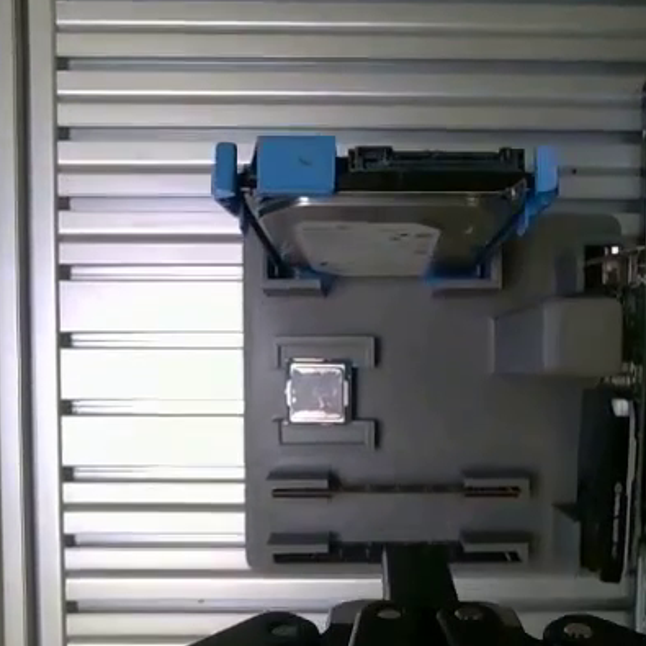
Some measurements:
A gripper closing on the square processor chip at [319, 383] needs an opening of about 3.4 centimetres.
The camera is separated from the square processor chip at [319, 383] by 36.0 centimetres.
